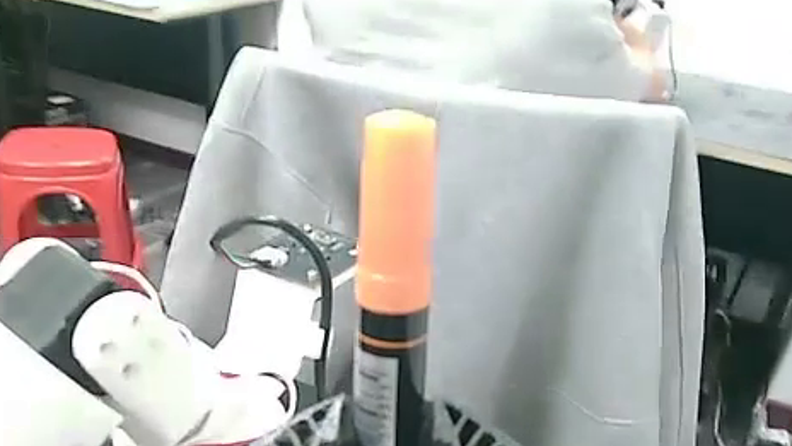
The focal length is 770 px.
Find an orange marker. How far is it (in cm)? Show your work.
Position in the image: (393, 428)
Endpoints: (353, 406), (425, 407)
Size in pixels = √((425 - 353)² + (407 - 406)²) = 72 px
Actual size ≈ 1.2 cm
Depth = focal length · actual size / size in pixels = 770 · 1.2 / 72 = 12.8 cm
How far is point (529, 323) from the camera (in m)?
0.77
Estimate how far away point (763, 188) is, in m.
1.63
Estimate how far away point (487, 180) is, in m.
0.71
